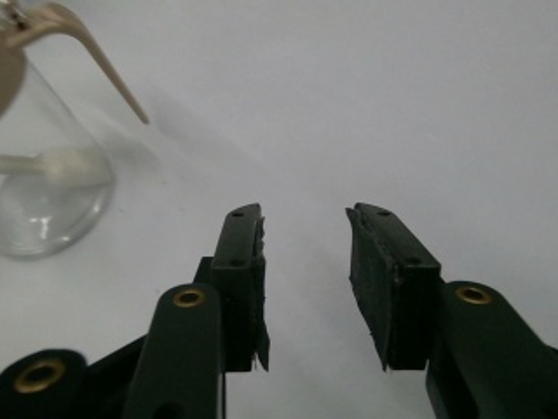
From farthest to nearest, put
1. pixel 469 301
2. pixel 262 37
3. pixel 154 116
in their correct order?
pixel 262 37 > pixel 154 116 > pixel 469 301

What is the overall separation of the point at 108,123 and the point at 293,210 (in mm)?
139

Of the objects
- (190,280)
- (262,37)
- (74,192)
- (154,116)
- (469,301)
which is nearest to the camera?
(469,301)

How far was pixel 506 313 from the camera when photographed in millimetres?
64

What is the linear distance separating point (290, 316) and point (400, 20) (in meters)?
0.217

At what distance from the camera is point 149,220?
20.1cm

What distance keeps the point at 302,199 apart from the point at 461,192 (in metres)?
0.079

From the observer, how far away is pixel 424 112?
0.218 m

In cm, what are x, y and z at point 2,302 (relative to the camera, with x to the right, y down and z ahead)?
(-13.8, 4.7, 18.7)

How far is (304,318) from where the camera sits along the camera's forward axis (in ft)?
0.547

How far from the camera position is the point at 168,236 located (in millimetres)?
195

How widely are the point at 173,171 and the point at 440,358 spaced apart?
180mm

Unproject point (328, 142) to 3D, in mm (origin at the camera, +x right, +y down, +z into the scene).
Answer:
(28, -38, 215)

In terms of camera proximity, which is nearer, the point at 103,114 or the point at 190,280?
the point at 190,280

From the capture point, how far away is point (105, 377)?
0.061 m

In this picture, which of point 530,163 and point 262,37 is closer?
point 530,163

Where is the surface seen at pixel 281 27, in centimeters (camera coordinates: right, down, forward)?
(0.2, -13.1, 27.2)

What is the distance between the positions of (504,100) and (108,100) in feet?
0.811

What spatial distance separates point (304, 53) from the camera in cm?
25.5

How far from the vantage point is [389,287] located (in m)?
0.074

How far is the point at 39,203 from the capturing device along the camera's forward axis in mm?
213

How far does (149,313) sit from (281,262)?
0.066 meters

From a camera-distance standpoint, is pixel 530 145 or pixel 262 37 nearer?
pixel 530 145
